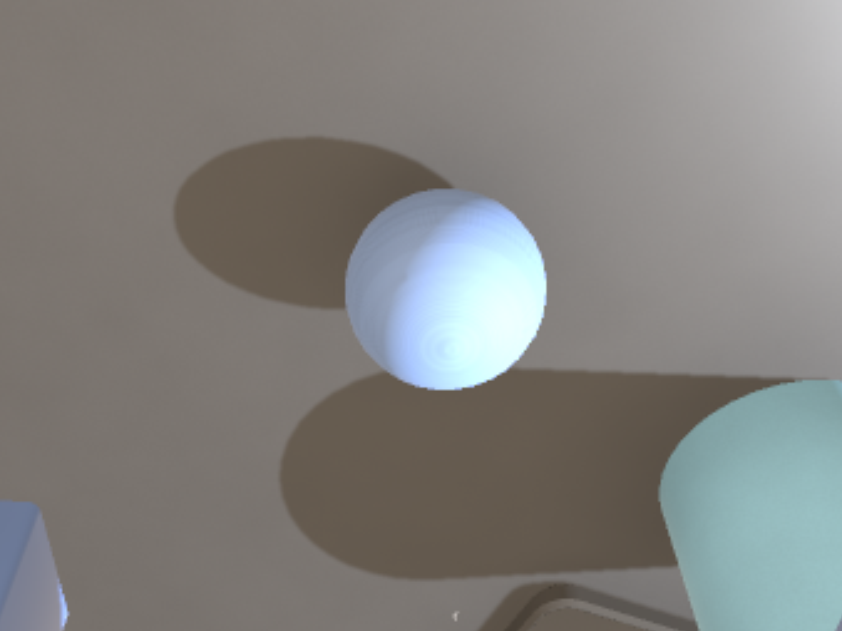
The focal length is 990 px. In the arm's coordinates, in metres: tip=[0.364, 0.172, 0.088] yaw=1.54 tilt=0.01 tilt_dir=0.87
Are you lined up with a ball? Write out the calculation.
Ball: at (445, 289)
Going straight down, the gripper lands at: (421, 134)
Error right in the picture ≈ 0.003 m
Error up in the picture ≈ -0.013 m
Picture right, in the arm's axes = (cos(yaw), sin(yaw)) = (cos(1.54), sin(1.54)) = (0.031, 1.000)
Picture up, in the arm's axes = (-sin(yaw), cos(yaw)) = (-1.000, 0.031)
Move = error right × picture right + error up × picture up = 0.003 × (0.031, 1.000) + (-0.013) × (-1.000, 0.031) = (0.013, 0.003) m
New position = tip + move = (0.364, 0.172) + (0.013, 0.003) = (0.377, 0.175) m
Length of the move = √(0.013² + 0.003²) = 0.013 m
Lined up (within 0.02 m)? 0.013 < 0.02, so yes
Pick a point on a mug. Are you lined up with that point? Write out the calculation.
Mug: at (793, 562)
Going straight down, the gripper lands at: (421, 134)
Error right in the picture ≈ 0.077 m
Error up in the picture ≈ -0.069 m
Picture right, in the arm's axes = (cos(yaw), sin(yaw)) = (cos(1.54), sin(1.54)) = (0.031, 1.000)
Picture up, in the arm's axes = (-sin(yaw), cos(yaw)) = (-1.000, 0.031)
Move = error right × picture right + error up × picture up = 0.077 × (0.031, 1.000) + (-0.069) × (-1.000, 0.031) = (0.071, 0.075) m
New position = tip + move = (0.364, 0.172) + (0.071, 0.075) = (0.435, 0.247) m
Length of the move = √(0.071² + 0.075²) = 0.103 m
Lined up (within 0.02 m)? 0.103 ≥ 0.02, so no
